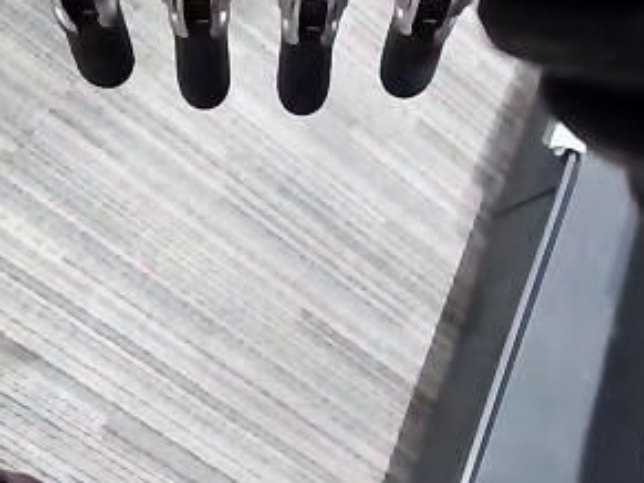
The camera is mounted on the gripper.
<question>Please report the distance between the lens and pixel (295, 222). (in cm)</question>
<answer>About 68.5 centimetres</answer>
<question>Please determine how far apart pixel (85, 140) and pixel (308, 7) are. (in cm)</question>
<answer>About 50.5 centimetres</answer>
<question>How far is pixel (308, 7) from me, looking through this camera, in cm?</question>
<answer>About 15.0 centimetres</answer>
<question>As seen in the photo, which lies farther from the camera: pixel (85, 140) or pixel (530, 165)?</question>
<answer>Pixel (530, 165)</answer>
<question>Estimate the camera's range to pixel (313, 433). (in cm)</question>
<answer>About 61.5 centimetres</answer>
